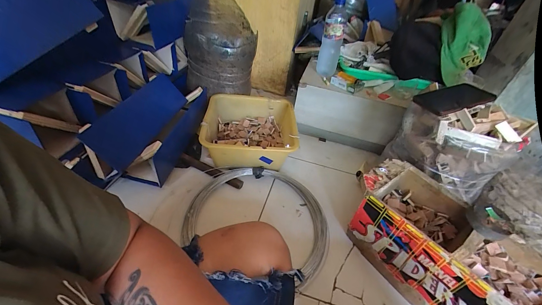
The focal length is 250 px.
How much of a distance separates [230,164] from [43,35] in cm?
48.0

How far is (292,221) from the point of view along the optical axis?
2.082 feet

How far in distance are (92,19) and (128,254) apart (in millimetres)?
524

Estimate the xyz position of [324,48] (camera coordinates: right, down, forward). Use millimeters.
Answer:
(173, -336, 797)

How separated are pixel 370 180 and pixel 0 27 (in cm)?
76.8

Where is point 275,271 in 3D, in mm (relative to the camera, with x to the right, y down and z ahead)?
(7, 187, 386)

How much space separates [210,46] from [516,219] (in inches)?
35.30

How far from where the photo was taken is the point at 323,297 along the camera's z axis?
1.648 feet

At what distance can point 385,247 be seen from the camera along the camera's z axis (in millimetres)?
514

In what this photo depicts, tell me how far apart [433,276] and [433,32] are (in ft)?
2.244

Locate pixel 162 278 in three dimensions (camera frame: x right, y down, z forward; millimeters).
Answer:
(-110, 127, 248)

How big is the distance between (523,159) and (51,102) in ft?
3.464

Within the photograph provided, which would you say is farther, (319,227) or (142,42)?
(142,42)

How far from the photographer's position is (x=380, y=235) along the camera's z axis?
51.4cm

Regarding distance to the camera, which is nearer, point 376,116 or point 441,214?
point 441,214

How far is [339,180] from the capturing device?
2.516 ft

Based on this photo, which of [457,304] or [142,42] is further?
[142,42]

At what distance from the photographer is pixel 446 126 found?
20.43 inches

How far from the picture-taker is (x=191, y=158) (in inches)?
28.52

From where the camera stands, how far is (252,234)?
1.387 ft

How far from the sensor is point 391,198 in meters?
0.591

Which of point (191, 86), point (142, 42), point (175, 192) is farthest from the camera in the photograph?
point (191, 86)

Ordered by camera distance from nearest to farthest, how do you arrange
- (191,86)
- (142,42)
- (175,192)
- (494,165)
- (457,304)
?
1. (457,304)
2. (494,165)
3. (175,192)
4. (142,42)
5. (191,86)
